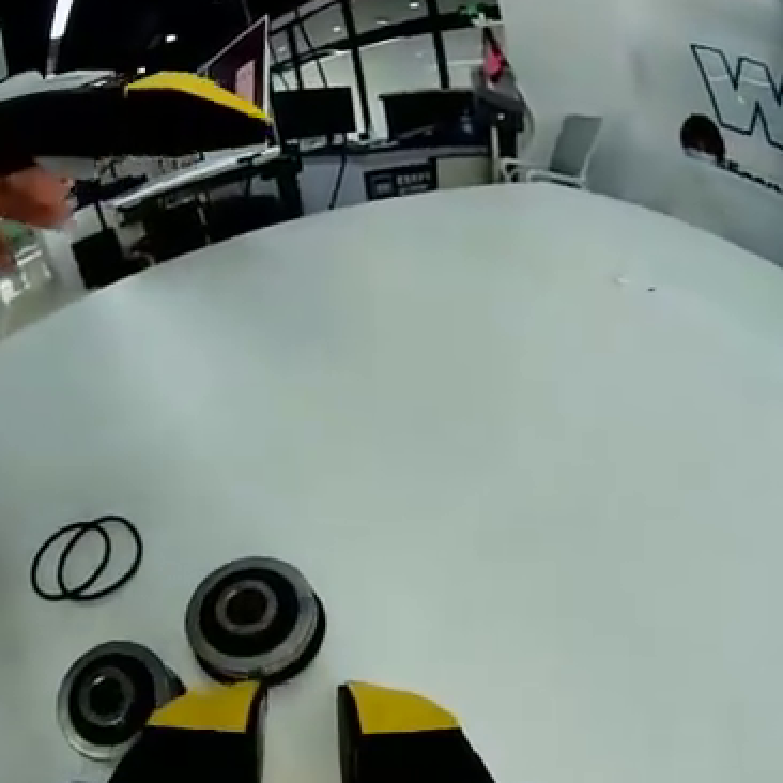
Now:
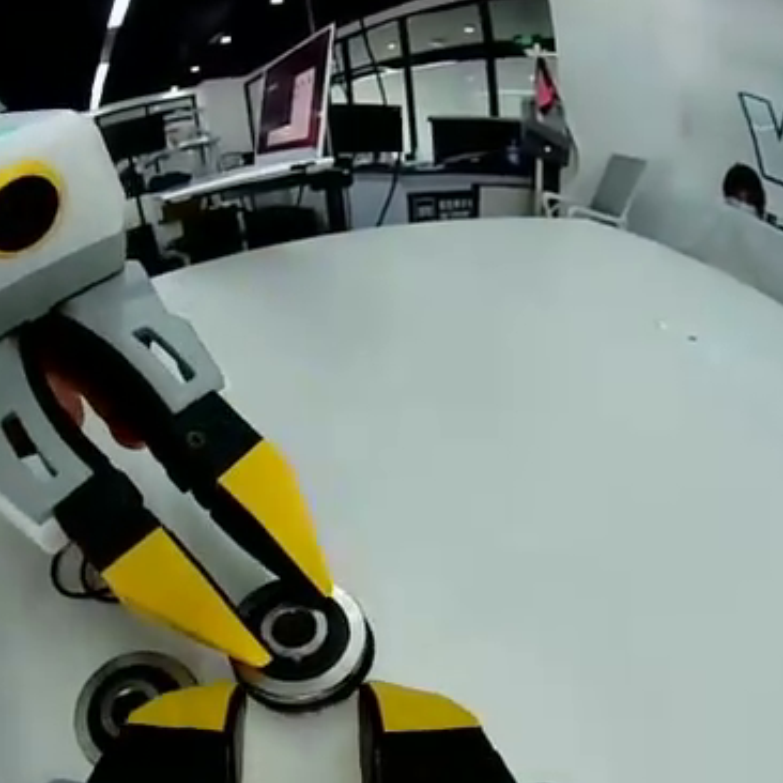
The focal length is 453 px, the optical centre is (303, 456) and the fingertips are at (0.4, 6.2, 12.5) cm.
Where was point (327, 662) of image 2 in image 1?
[277, 638]
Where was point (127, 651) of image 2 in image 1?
[101, 643]
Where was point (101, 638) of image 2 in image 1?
[78, 634]
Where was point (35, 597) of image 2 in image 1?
[17, 602]
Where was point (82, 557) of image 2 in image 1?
[58, 559]
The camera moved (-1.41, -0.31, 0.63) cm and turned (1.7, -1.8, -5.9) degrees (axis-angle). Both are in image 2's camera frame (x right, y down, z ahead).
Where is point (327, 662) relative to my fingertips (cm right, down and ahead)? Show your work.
Same point in image 1: (277, 638)
Lens distortion: too large to triangulate
Estimated depth ≈ 11.7 cm
Right of the camera ≈ 0.7 cm
Down from the camera ≈ 5.7 cm
From the fingertips = (right, down, depth) - fingertips = (0.7, 5.7, 11.7) - (0.4, 6.2, 12.5) = (0.3, -0.5, -0.8) cm
Between the fingers? yes
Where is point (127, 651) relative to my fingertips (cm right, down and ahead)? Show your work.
Same point in image 1: (101, 643)
Lens distortion: too large to triangulate
Estimated depth ≈ 14.1 cm
Right of the camera ≈ -6.2 cm
Down from the camera ≈ 6.9 cm
From the fingertips = (right, down, depth) - fingertips = (-6.2, 6.9, 14.1) - (0.4, 6.2, 12.5) = (-6.6, 0.7, 1.6) cm
Between the fingers? no
